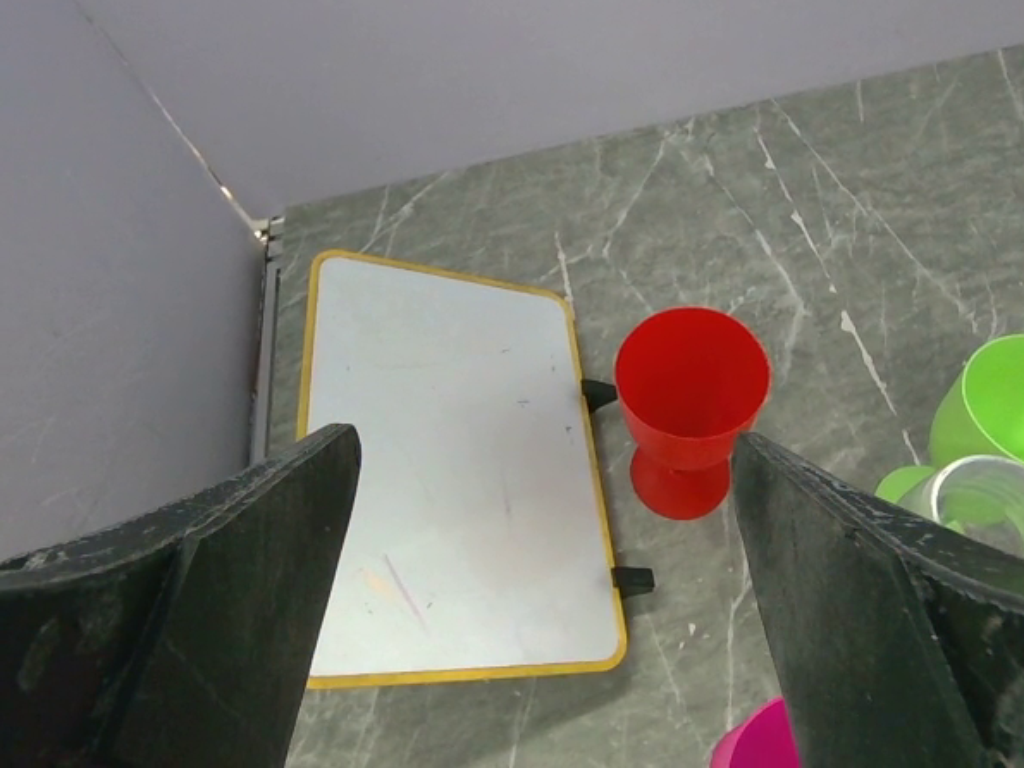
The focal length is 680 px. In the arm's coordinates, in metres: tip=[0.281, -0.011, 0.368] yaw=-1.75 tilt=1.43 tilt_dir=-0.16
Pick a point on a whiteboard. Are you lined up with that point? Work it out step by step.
Whiteboard: at (475, 565)
Spot straight below the gripper: (621, 661)
Gap right in the picture ~ -0.086 m
Gap up in the picture ~ 0.049 m
Picture right, in the arm's axes = (cos(yaw), sin(yaw)) = (cos(-1.75), sin(-1.75)) = (-0.178, -0.984)
Picture up, in the arm's axes = (-sin(yaw), cos(yaw)) = (0.984, -0.178)
Move = gap right * picture right + gap up * picture up = -0.086 * (-0.178, -0.984) + 0.049 * (0.984, -0.178) = (0.064, 0.076) m
Goal = tip + move = (0.281, -0.011) + (0.064, 0.076) = (0.345, 0.065) m
Distance to move = sqrt(0.064**2 + 0.076**2) = 0.099 m
Lined up (within 0.02 m)? 0.099 >= 0.02, so no
